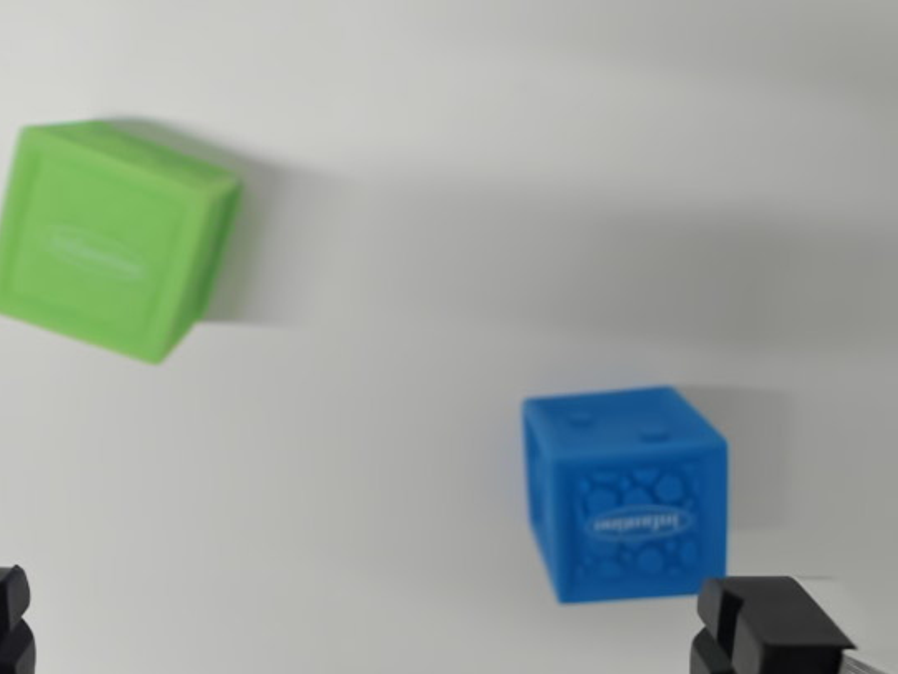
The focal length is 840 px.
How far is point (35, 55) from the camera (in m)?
0.278
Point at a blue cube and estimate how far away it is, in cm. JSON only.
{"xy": [627, 466], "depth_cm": 26.2}
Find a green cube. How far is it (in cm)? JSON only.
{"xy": [115, 221], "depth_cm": 24.1}
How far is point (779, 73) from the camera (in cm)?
27.6
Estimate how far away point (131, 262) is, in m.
0.245
